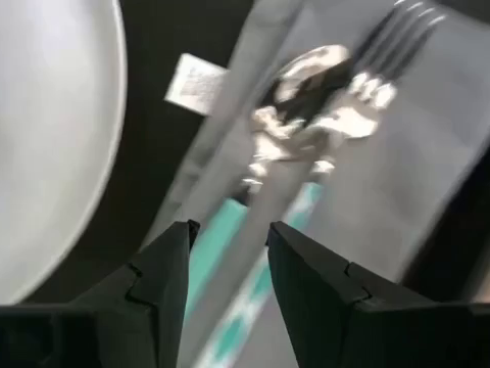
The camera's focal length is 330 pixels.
if the fork at pixel (394, 42) stays where it is, does the gripper have to go left to line up with it? Reply YES or NO.

NO

Estimate from the photo: is the spoon at pixel (313, 77) more than 70 mm from the gripper's fingertips in a straight line? Reply YES or NO.

YES

robot gripper, avoid the fork at pixel (394, 42): which vertical image direction?

down

